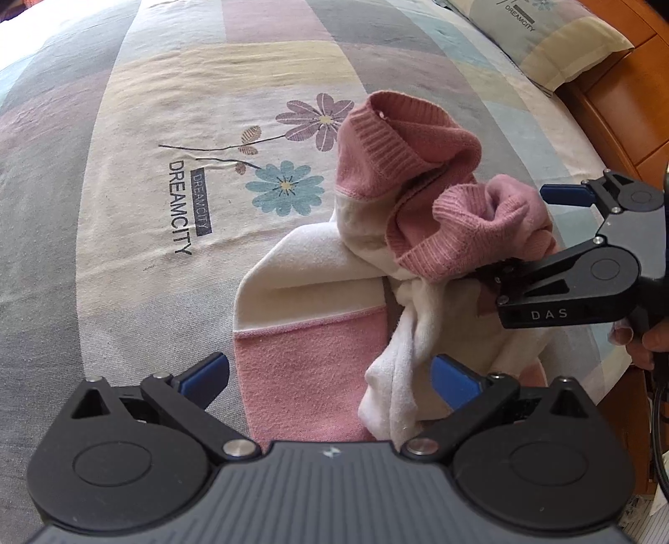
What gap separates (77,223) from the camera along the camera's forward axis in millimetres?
211

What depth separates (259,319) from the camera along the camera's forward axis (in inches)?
8.73

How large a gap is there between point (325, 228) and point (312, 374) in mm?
112

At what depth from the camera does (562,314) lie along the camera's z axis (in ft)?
0.433

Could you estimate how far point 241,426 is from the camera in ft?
0.659

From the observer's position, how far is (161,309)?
0.213 meters

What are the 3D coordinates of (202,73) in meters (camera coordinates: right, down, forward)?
(-0.161, -0.261, 0.302)

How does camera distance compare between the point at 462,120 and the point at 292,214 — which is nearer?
the point at 292,214

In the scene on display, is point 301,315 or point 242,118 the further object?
point 242,118

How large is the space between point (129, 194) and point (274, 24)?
38.0cm

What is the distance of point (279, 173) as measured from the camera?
0.923 ft

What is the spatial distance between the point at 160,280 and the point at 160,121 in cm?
18.3

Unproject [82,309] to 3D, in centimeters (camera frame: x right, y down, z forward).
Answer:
(-20.2, 2.2, 19.3)

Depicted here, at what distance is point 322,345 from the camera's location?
0.231 metres

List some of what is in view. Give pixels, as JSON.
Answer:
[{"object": "bunched pink-and-cream sweater", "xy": [397, 234]}, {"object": "black cable", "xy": [657, 415]}]

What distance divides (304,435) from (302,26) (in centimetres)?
56.1

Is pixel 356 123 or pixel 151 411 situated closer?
pixel 151 411

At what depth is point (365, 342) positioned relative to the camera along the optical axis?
24.1cm
